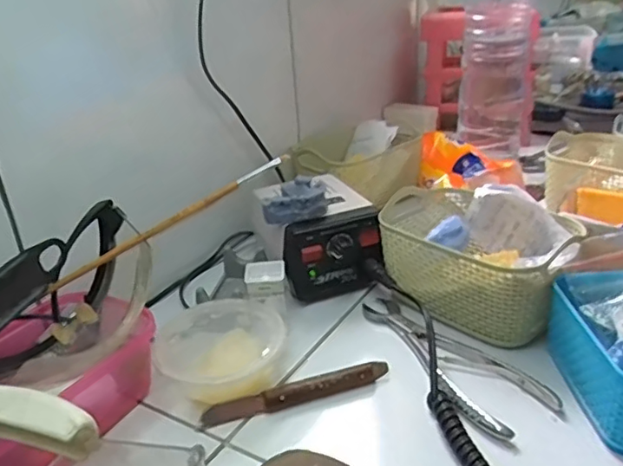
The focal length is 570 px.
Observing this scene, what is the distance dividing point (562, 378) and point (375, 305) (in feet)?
0.578

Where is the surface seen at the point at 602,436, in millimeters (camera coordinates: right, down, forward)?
(194, 136, 383)

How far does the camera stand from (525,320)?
45.9cm

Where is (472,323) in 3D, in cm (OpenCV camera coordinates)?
(13.6, 7.7, 48.5)

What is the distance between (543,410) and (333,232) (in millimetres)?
231

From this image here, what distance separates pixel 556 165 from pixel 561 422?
345 mm

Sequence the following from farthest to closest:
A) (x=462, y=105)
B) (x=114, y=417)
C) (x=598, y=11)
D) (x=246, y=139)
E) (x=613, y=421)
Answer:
1. (x=598, y=11)
2. (x=462, y=105)
3. (x=246, y=139)
4. (x=114, y=417)
5. (x=613, y=421)

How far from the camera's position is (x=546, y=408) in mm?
416

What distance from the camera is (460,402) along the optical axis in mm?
419

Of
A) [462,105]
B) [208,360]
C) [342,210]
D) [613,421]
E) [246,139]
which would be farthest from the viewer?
[462,105]

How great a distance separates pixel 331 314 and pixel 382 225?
0.100m

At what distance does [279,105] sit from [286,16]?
0.356 feet

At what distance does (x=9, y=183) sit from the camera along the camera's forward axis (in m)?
0.555

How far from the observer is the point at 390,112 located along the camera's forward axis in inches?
36.75

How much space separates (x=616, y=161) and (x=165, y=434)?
614mm

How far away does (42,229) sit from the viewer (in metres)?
0.581

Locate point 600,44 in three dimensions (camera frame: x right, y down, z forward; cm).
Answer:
(70.0, -45.8, 139.3)

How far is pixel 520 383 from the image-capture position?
437 millimetres

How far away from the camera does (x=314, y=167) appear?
0.715 m

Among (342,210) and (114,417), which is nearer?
(114,417)

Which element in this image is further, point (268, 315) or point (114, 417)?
point (268, 315)

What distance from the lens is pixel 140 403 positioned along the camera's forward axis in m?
0.454

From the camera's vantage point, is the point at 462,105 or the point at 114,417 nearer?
the point at 114,417
